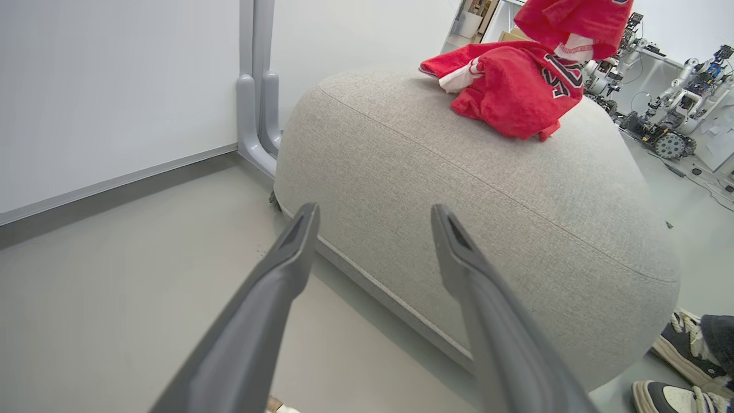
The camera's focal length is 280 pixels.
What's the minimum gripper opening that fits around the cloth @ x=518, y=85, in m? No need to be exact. Approximately 0.11 m.
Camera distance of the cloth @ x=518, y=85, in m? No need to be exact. Approximately 0.32 m.
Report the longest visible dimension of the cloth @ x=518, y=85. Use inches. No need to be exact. Approximately 7 in.
